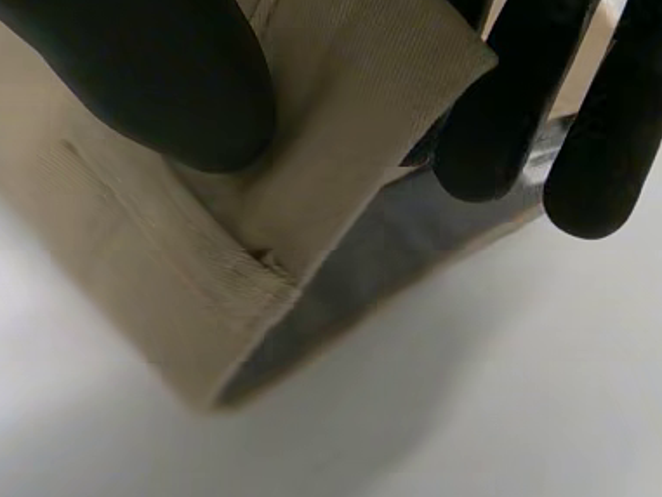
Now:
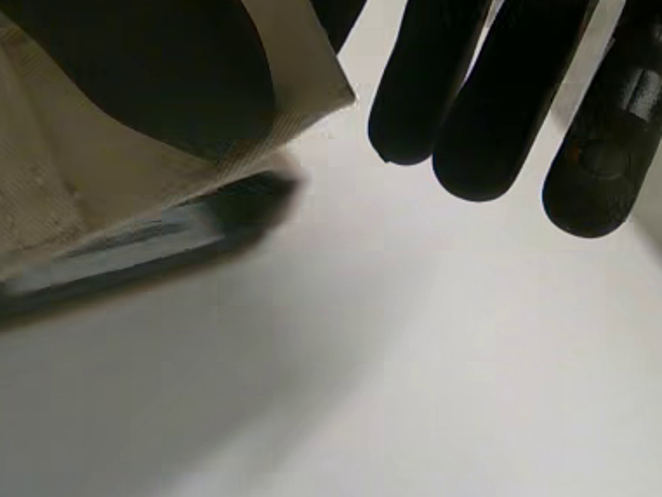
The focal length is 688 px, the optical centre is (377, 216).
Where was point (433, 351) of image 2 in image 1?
out of view
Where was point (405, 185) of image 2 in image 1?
out of view
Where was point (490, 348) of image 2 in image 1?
out of view
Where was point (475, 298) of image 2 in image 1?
out of view
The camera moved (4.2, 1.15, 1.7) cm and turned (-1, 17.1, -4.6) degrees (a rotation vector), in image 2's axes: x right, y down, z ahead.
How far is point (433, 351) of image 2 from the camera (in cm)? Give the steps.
Match in image 1: out of view, so can't triangulate
Depth: about 28.6 cm
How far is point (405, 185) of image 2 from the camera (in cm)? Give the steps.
Match in image 1: out of view, so can't triangulate
Depth: about 34.2 cm
